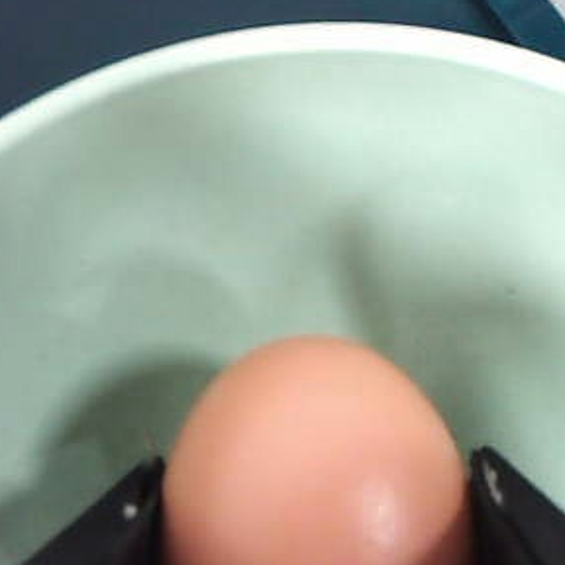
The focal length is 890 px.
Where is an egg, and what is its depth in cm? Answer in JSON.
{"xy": [320, 536], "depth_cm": 9.8}
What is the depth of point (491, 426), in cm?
14.3
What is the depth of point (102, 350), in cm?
13.2
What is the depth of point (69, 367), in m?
0.129
